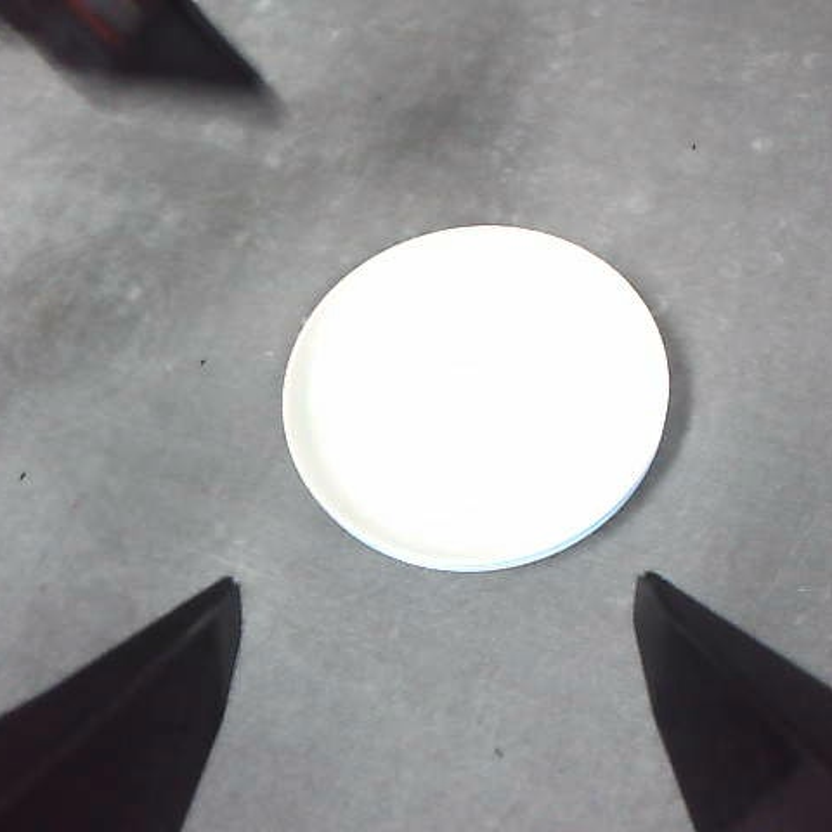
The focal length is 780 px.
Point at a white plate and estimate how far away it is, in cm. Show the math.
Position in the image: (479, 377)
Opposite edges: (293, 460), (659, 337)
Size in the image = √((659 − 293)² + (460 − 337)²) = 386 px
True size ≈ 20.4 cm
Distance from the camera = focal length × true size ÷ size in the image = 780 × 20.4 ÷ 386 = 41.2 cm
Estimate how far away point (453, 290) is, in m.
0.47
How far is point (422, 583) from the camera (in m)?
0.40
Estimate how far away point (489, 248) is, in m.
0.46
